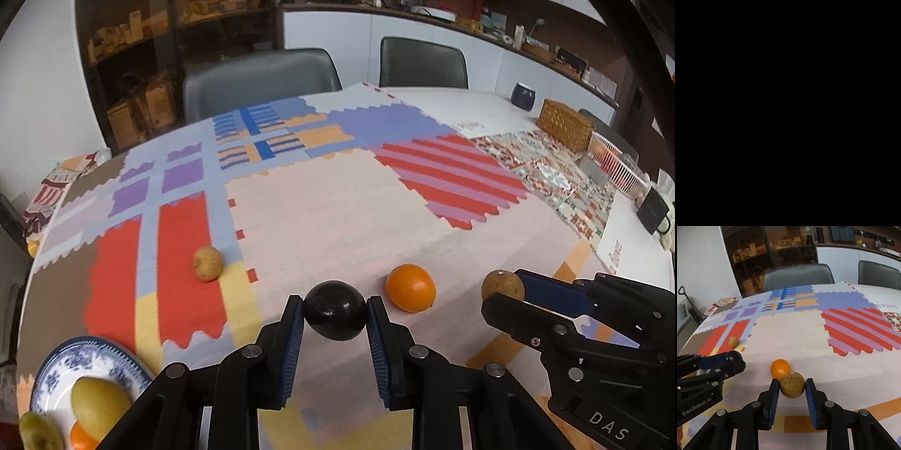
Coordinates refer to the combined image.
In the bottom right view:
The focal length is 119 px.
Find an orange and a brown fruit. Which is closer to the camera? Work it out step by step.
Orange: pixel (780, 367), depth ≈ 17.0 cm
Brown fruit: pixel (792, 385), depth ≈ 11.0 cm
Depths: 11.0 < 17.0
Closer to the camera: brown fruit
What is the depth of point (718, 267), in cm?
105.3
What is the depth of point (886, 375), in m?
0.150
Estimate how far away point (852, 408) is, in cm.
13.3
